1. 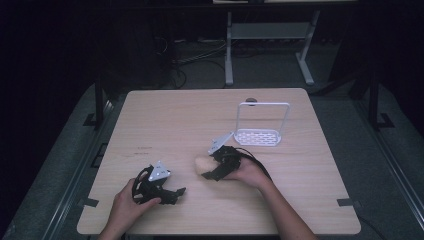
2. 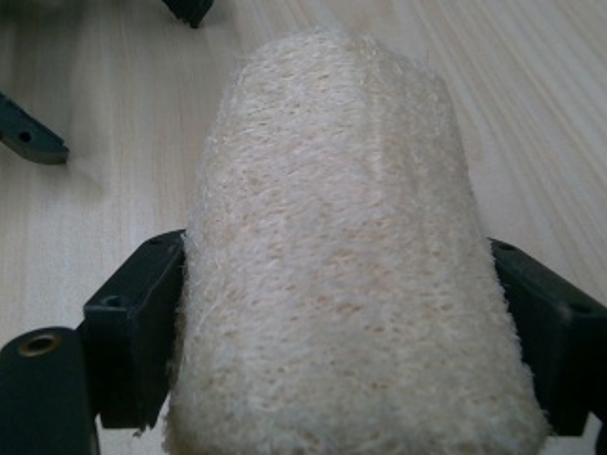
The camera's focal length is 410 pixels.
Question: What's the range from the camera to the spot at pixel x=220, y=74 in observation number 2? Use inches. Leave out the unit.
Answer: 6.6

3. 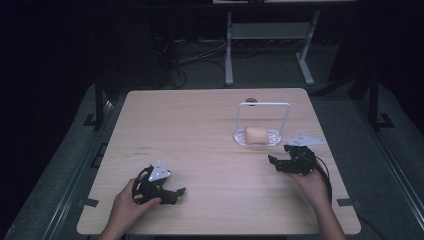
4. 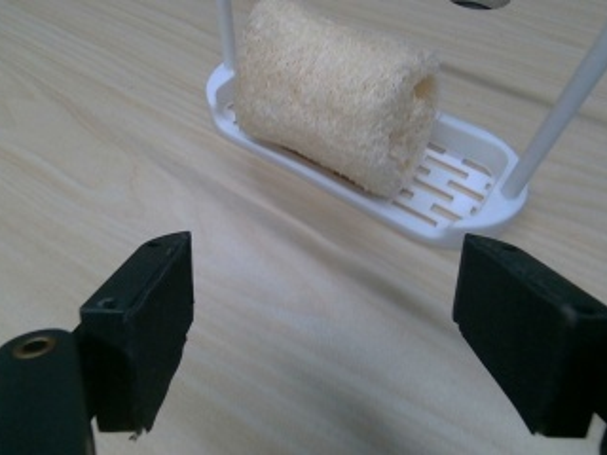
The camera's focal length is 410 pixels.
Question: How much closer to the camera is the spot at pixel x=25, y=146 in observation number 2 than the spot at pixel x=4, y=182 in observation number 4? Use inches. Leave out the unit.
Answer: 2.8

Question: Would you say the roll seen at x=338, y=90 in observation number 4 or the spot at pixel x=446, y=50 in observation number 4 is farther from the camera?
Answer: spot at pixel x=446, y=50 in observation number 4

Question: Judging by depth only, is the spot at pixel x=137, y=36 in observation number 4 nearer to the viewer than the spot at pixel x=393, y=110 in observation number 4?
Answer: no

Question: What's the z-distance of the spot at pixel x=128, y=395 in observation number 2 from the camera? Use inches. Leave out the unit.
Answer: 2.6

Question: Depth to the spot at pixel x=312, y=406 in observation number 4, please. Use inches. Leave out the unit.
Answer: 5.6

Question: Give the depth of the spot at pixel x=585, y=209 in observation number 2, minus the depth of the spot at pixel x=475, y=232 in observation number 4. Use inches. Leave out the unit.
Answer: -1.5

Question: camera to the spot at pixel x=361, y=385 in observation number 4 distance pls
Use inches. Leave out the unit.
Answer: 5.8

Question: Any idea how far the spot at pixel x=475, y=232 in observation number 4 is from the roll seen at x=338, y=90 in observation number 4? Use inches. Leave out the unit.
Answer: 3.1

